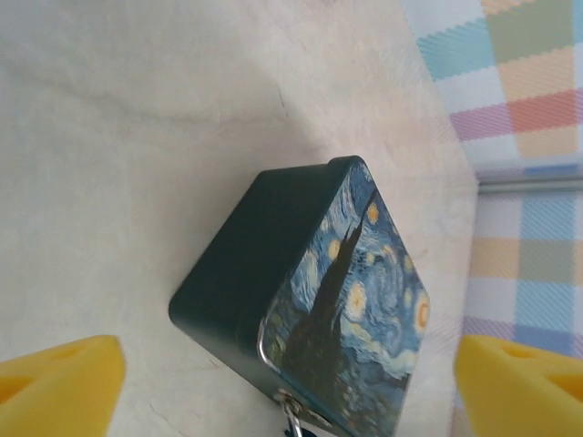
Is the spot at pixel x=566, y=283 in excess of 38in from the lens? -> nope
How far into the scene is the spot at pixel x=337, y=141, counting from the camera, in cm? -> 33.3cm
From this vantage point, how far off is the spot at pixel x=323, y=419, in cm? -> 19.2cm
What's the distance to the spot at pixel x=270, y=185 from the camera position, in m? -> 0.231m
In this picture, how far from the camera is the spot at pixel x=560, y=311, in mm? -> 648mm
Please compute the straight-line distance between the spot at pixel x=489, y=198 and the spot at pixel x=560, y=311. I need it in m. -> 0.273m
